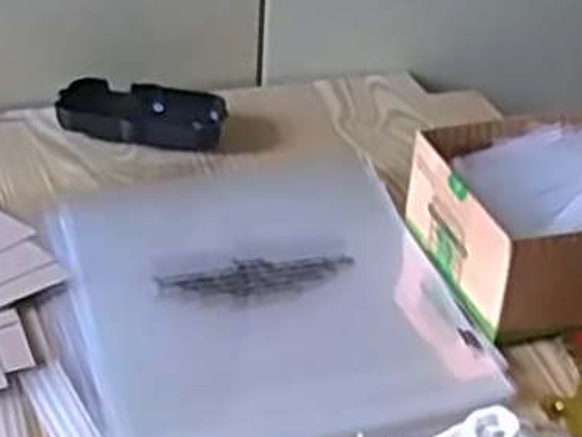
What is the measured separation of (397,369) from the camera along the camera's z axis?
58.5cm

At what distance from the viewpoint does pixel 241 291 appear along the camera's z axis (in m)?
0.626

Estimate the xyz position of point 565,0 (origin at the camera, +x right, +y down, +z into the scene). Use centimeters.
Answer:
(23.7, -18.8, 93.2)

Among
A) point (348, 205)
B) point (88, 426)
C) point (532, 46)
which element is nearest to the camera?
point (88, 426)

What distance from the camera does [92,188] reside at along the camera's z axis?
714 millimetres

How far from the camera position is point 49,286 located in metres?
0.621

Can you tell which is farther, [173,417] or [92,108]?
[92,108]

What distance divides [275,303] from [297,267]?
35 millimetres

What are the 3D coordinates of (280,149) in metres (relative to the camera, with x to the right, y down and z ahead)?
(-0.007, -0.049, 0.772)

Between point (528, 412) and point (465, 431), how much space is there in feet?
0.177

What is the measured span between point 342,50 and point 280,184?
0.194 metres

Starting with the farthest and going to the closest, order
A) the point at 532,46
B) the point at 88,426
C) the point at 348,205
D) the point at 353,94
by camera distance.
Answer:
the point at 532,46 > the point at 353,94 > the point at 348,205 > the point at 88,426

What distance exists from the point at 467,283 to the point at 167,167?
0.758 ft

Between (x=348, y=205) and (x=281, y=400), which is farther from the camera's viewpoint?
(x=348, y=205)

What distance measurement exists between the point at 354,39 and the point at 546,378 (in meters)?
0.378

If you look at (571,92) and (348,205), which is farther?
(571,92)

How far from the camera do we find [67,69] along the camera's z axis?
836mm

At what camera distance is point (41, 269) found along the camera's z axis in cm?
63.0

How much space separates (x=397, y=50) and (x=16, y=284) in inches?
15.76

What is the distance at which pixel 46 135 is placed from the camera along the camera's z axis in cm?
76.6

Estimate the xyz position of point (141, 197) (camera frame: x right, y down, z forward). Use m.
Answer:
(-0.094, -0.013, 0.695)

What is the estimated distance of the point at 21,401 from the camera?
55.1 cm

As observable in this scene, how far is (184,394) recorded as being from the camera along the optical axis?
558 mm
